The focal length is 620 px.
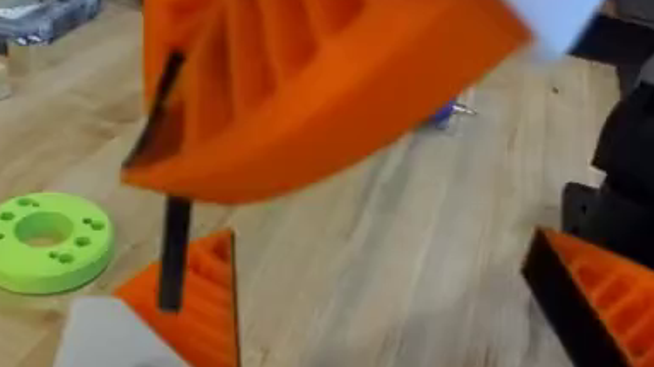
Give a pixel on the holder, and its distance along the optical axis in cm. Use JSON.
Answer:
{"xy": [5, 19], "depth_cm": 62.0}

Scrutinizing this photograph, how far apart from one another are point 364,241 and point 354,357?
0.388ft

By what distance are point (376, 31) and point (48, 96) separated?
56.2cm

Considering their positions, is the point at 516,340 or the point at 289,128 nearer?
the point at 289,128

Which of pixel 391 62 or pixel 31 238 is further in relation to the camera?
pixel 31 238

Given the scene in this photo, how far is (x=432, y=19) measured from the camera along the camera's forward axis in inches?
3.25

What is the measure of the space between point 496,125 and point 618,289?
0.57 meters

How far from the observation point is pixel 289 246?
453mm

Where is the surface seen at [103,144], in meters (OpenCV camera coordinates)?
(-0.193, -0.034, 0.520)

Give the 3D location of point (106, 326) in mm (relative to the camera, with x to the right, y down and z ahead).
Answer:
(-42, 28, 114)

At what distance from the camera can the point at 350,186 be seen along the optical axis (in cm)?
53.9

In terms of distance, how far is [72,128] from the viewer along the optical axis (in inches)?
20.93

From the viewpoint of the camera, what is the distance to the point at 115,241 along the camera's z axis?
41.9cm

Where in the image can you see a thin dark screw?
(173, 234)

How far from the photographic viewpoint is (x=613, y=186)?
0.47m

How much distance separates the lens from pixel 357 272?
1.459 ft

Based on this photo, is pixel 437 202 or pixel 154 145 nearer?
pixel 154 145

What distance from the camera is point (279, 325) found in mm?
385

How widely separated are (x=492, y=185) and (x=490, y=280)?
14.1cm
